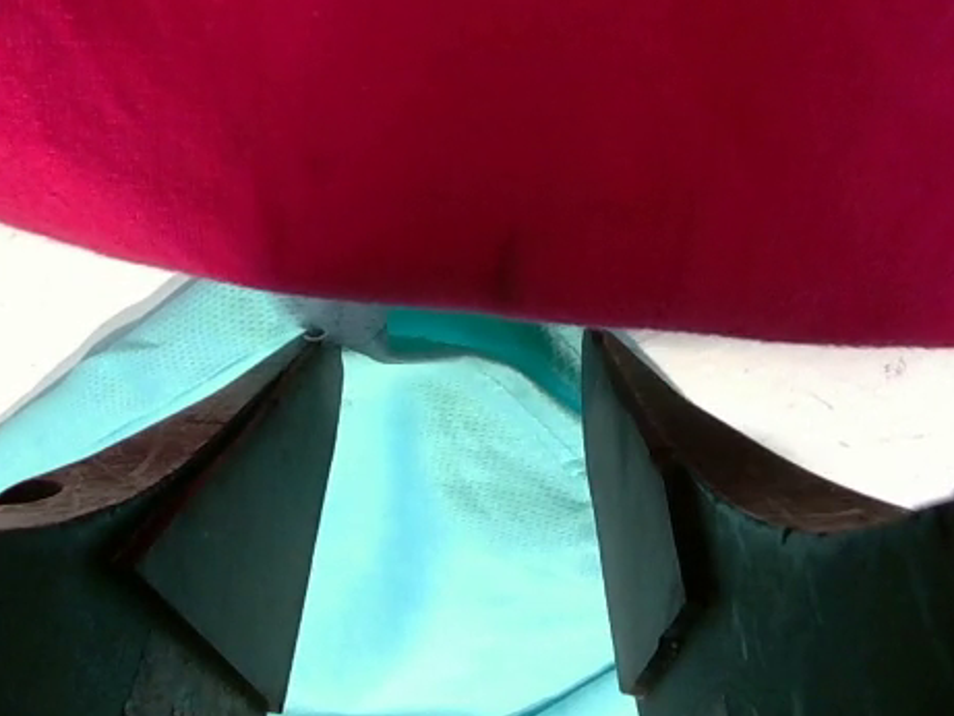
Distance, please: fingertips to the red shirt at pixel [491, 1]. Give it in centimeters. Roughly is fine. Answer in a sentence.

The gap from the gripper tips to the red shirt at pixel [491, 1] is around 8 centimetres.

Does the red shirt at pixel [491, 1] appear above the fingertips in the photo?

Yes.

